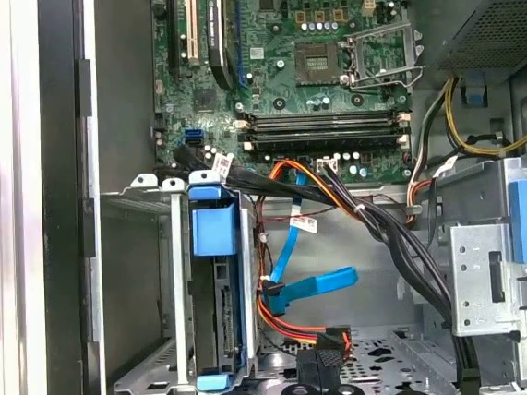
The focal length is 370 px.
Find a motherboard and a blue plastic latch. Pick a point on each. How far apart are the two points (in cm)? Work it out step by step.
Motherboard: at (265, 82), depth ≈ 35.3 cm
Blue plastic latch: at (345, 277), depth ≈ 22.4 cm
Gap in the image plane ≈ 18.0 cm
Depth gap = 35.3 − 22.4 = 12.9 cm
Total distance = √(gap in the image plane² + depth gap²) = √(18.0² + 12.9²) = 22.1 cm
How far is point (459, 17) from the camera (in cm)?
26.1
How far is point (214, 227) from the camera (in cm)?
20.5
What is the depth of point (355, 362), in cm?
29.1
